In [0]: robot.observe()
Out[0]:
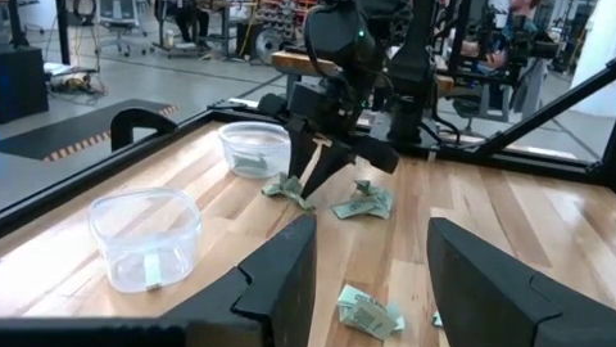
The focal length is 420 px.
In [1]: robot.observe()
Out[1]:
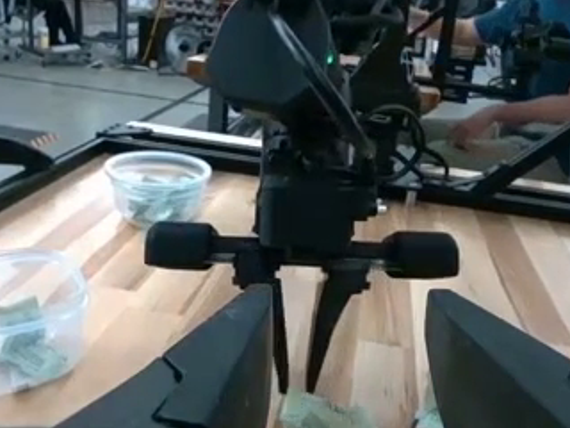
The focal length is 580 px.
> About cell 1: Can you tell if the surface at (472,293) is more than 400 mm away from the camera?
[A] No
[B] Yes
[B]
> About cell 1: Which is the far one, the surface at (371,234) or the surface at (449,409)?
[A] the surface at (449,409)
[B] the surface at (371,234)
[B]
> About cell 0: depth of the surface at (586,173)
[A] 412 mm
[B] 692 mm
[B]
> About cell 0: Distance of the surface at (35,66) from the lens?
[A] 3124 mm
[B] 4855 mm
[A]
